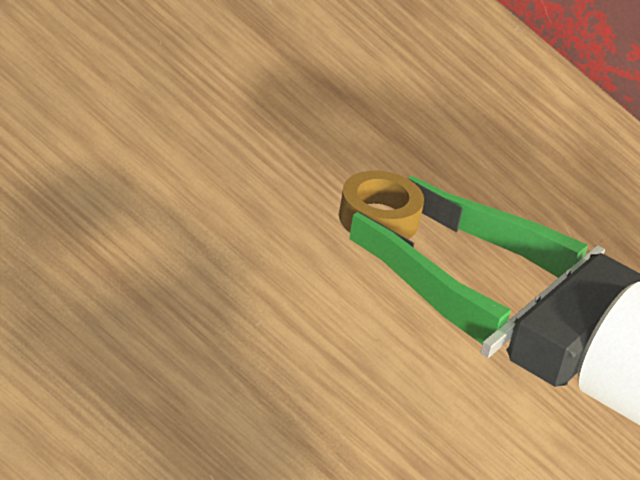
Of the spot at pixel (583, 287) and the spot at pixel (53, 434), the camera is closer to the spot at pixel (583, 287).
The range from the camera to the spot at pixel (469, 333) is 33.4 inches.
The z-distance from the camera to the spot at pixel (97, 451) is 40.7 inches.
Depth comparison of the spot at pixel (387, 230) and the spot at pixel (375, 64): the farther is the spot at pixel (375, 64).
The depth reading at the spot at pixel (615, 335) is 31.9 inches.
